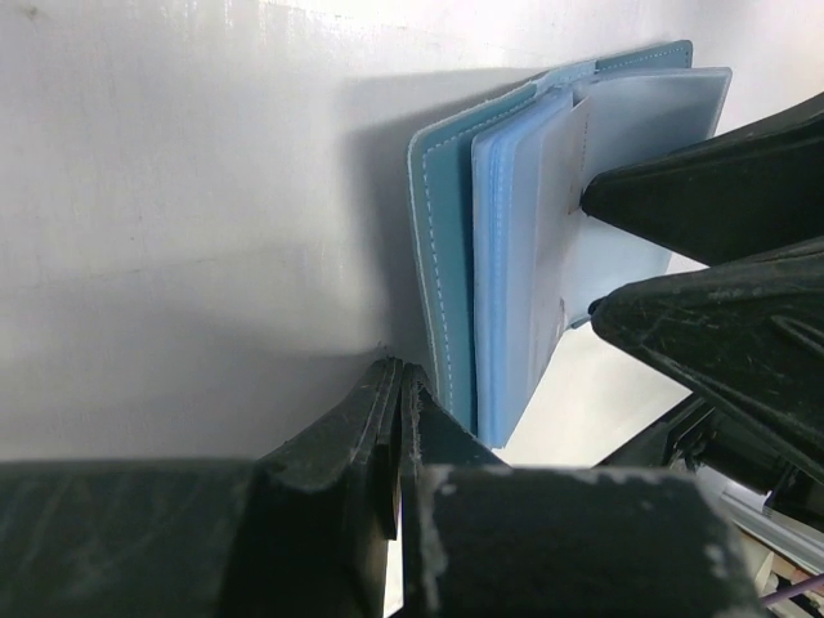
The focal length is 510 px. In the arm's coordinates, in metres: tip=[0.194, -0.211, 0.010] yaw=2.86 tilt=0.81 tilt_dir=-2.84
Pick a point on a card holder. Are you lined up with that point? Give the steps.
Card holder: pixel (439, 160)
Where the gripper would land if lowered vertically: (390, 359)
Error right in the picture ≈ -0.002 m
Error up in the picture ≈ 0.062 m
Picture right, in the arm's axes = (cos(yaw), sin(yaw)) = (cos(2.86), sin(2.86)) = (-0.961, 0.278)
Picture up, in the arm's axes = (-sin(yaw), cos(yaw)) = (-0.278, -0.961)
Move = error right × picture right + error up × picture up = -0.002 × (-0.961, 0.278) + 0.062 × (-0.278, -0.961) = (-0.015, -0.060) m
New position = tip + move = (0.194, -0.211) + (-0.015, -0.060) = (0.179, -0.271) m
Length of the move = √((-0.015)² + (-0.060)²) = 0.062 m
Lined up (within 0.02 m)? 0.062 ≥ 0.02, so no
